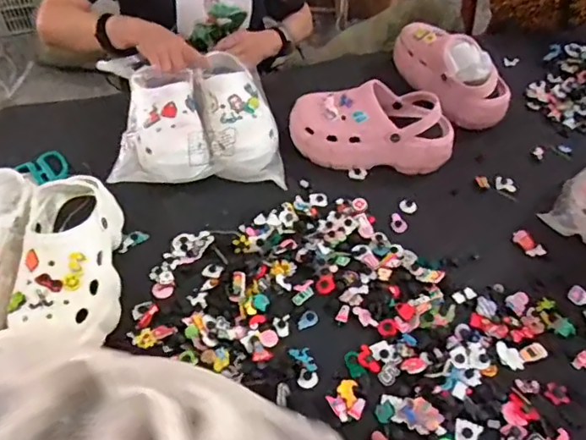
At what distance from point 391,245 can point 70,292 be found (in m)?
0.432

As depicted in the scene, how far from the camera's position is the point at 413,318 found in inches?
27.47

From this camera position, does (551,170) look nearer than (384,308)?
No

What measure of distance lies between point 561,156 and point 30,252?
0.824 m

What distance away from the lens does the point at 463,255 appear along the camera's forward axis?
78.6cm

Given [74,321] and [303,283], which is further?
[303,283]

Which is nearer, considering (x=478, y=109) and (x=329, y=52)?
(x=478, y=109)

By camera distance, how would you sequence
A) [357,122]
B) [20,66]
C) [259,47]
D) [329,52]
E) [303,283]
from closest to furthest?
[303,283], [357,122], [259,47], [329,52], [20,66]

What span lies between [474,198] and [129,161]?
537 mm

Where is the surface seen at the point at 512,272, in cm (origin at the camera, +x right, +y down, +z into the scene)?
(30.9, 7.4, 76.6)

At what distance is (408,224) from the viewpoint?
0.807 metres

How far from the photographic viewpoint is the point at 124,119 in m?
0.893

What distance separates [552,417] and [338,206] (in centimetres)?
39.6

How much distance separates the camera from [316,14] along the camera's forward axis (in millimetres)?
2304

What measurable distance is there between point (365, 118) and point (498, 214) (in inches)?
9.87

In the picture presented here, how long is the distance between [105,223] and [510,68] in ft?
2.748

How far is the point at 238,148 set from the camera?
815mm

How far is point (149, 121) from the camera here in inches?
32.98

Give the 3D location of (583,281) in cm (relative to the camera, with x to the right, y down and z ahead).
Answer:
(39.3, 8.3, 73.3)

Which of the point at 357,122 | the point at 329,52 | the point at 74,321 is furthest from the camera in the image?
the point at 329,52

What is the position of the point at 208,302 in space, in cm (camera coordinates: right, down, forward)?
(-11.1, 10.8, 71.5)

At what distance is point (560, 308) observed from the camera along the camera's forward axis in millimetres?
706

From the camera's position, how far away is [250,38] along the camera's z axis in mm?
1081
